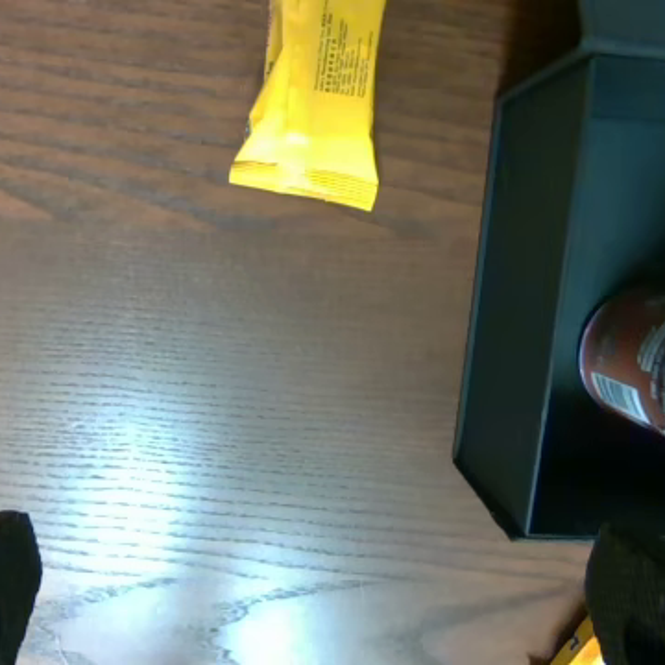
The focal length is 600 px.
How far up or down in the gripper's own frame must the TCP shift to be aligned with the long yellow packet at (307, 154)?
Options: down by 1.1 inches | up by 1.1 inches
up by 1.1 inches
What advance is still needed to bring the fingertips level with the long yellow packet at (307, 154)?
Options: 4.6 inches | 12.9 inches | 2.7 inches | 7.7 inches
7.7 inches
